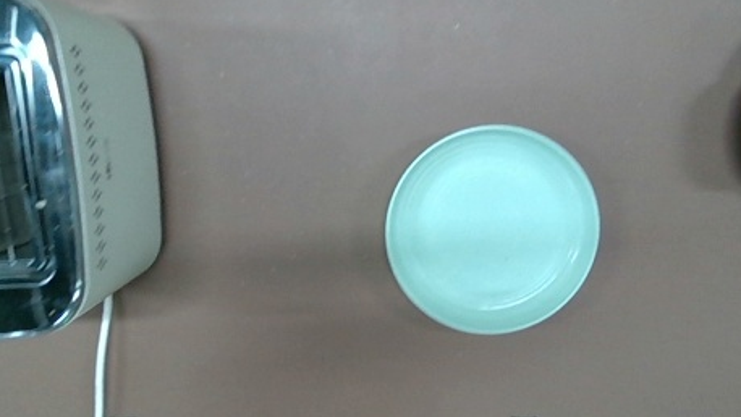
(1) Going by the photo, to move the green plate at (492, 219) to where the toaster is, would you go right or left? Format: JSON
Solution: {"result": "left"}
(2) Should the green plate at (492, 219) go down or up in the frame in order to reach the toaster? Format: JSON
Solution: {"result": "up"}
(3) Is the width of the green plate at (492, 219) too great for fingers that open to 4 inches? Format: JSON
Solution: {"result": true}
